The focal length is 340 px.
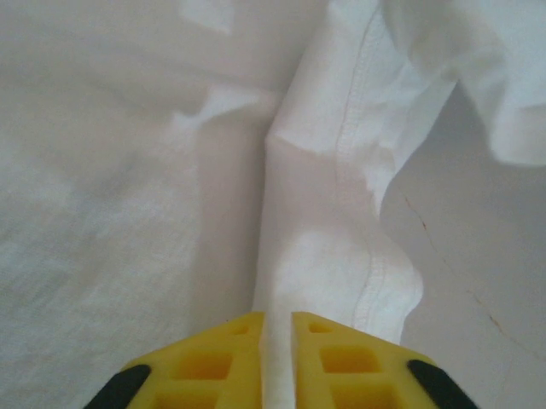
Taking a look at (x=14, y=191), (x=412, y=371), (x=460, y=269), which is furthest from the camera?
(x=460, y=269)

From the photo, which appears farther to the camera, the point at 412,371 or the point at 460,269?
the point at 460,269

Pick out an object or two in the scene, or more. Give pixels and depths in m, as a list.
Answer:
- stitched hem (348, 128): 0.136 m

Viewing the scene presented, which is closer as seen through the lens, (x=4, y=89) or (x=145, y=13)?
(x=4, y=89)

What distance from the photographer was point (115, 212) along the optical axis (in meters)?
0.107

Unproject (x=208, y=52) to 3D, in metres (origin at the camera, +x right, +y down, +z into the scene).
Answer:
(-0.025, -0.059, 0.130)

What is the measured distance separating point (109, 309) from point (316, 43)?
119 mm

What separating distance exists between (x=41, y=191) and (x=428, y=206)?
0.171 m

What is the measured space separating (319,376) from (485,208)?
0.617ft

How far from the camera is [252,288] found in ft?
0.408

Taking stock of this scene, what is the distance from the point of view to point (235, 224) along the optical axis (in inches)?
4.92

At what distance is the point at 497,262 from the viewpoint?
0.656 ft

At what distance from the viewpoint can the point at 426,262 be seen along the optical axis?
170 millimetres

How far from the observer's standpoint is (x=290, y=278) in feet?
0.343

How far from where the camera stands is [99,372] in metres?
0.098

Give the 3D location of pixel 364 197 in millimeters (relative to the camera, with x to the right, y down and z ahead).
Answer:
(38, -3, 140)

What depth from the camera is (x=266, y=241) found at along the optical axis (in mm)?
113

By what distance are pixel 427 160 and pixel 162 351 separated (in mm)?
165
